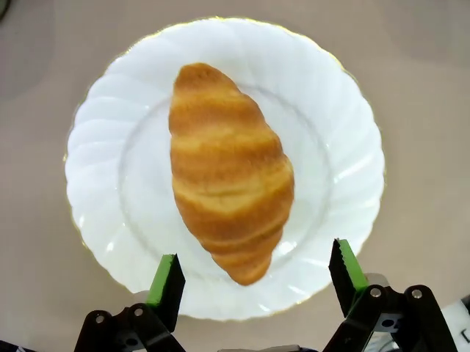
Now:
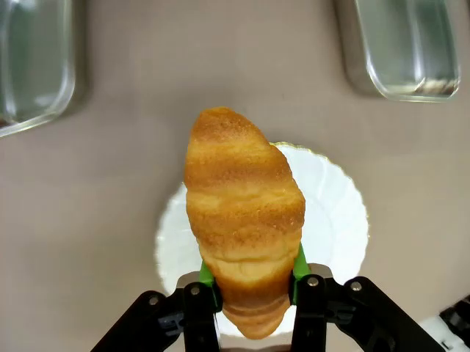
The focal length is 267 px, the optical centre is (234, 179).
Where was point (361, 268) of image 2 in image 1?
[375, 228]
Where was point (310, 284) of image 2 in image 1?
on the gripper
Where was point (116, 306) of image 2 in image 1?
[47, 262]
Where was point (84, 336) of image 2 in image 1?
[27, 298]
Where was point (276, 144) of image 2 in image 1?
[232, 18]
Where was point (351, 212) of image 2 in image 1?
[361, 134]
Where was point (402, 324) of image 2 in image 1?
on the gripper
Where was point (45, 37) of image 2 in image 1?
out of view
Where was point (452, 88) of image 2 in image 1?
out of view
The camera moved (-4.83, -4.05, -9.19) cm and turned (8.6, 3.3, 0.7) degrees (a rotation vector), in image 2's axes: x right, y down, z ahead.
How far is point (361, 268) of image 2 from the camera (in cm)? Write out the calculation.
In image 1: (375, 228)
Lens distortion: too large to triangulate
Depth ~ 29.7 cm
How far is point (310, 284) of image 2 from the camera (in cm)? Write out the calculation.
In image 1: it moves with the camera, so can't triangulate
Depth ~ 10.3 cm
